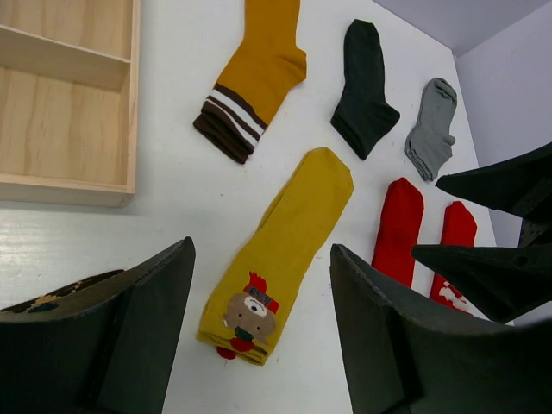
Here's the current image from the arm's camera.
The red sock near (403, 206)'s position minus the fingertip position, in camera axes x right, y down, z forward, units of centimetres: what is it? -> (19.9, -2.2, 35.6)
